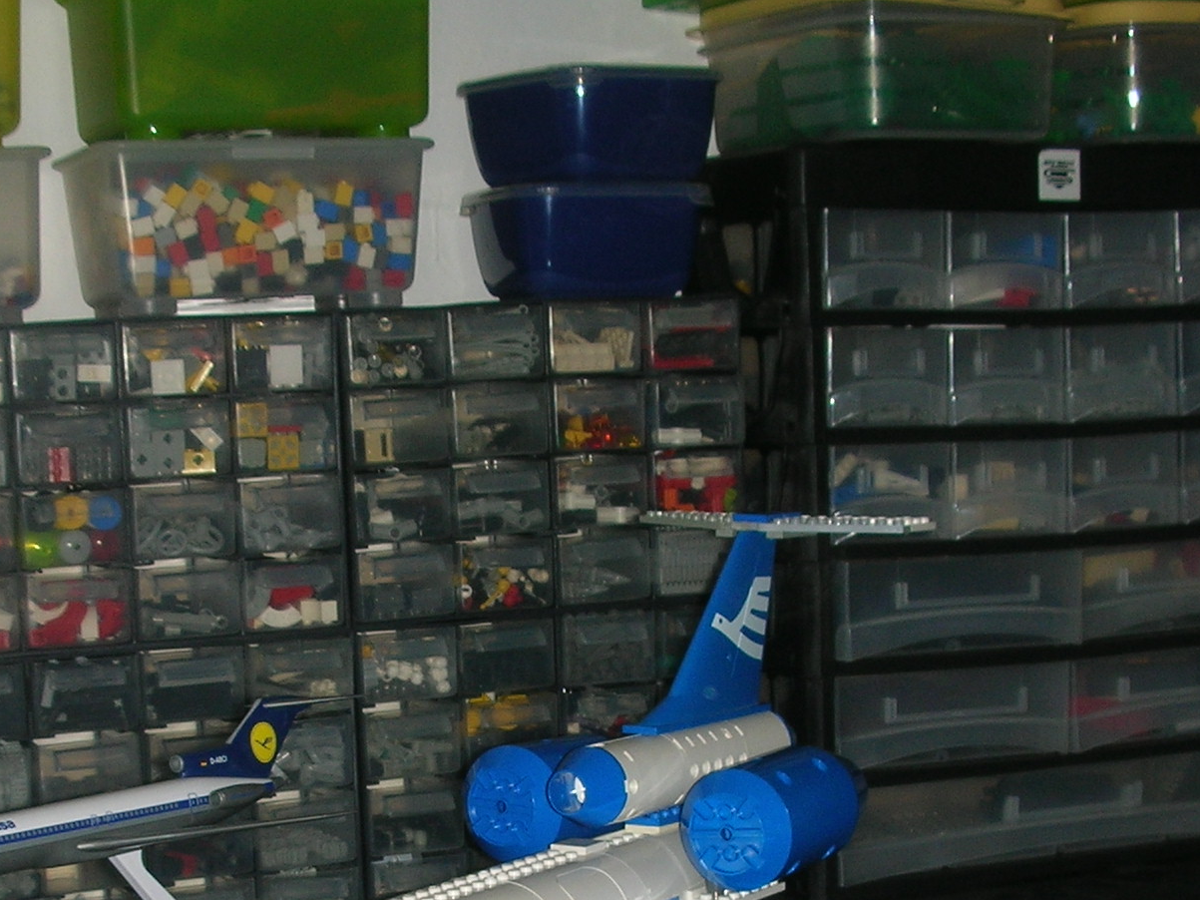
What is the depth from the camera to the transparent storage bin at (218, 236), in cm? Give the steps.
Opposite edges: (72, 229), (418, 217)
Actual size across the view ≈ 17.9 cm
Size in the image = √((418 - 72)² + (229 - 217)²) = 346 px
Focal length ≈ 2610 px
Distance from the camera = focal length · actual size / size in the image = 2610 · 17.9 / 346 = 135.0 cm
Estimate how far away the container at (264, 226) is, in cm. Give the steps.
Opposite edges: (72, 231), (418, 217)
Actual size across the view ≈ 17.9 cm
Size in the image = √((418 - 72)² + (231 - 217)²) = 346 px
Distance from the camera = focal length · actual size / size in the image = 2610 · 17.9 / 346 = 135.0 cm
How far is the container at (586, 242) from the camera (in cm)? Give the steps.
Opposite edges: (463, 207), (709, 201)
Actual size across the view ≈ 13.4 cm
Size in the image = √((709 - 463)² + (207 - 201)²) = 246 px
Distance from the camera = focal length · actual size / size in the image = 2610 · 13.4 / 246 = 142.2 cm
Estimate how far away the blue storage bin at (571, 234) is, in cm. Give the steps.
Opposite edges: (463, 201), (709, 200)
Actual size across the view ≈ 13.4 cm
Size in the image = √((709 - 463)² + (201 - 200)²) = 246 px
Distance from the camera = focal length · actual size / size in the image = 2610 · 13.4 / 246 = 142.2 cm
